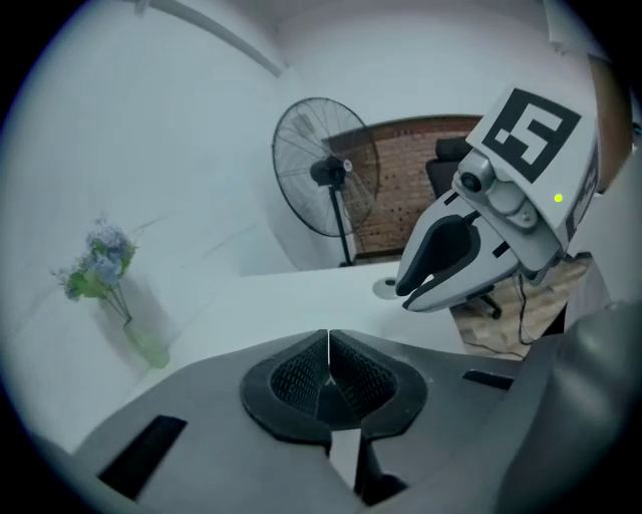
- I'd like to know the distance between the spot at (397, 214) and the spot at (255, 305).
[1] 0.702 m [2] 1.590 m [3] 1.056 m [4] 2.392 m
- 2
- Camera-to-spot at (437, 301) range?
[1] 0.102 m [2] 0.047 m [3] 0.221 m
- 1
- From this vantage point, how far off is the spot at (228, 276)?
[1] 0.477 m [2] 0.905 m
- 1
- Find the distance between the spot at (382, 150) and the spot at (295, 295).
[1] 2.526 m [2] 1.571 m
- 2
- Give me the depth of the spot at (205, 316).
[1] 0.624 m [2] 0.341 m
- 2
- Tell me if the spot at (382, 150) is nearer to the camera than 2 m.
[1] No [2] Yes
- 2
